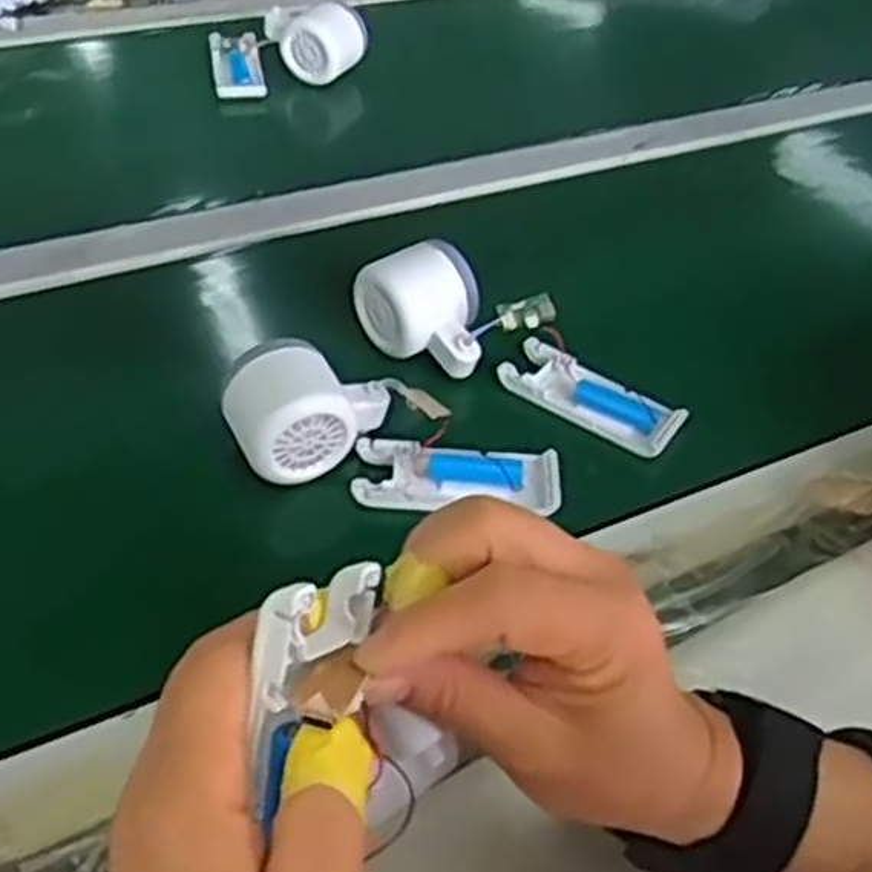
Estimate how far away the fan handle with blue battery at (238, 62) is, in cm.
89.3
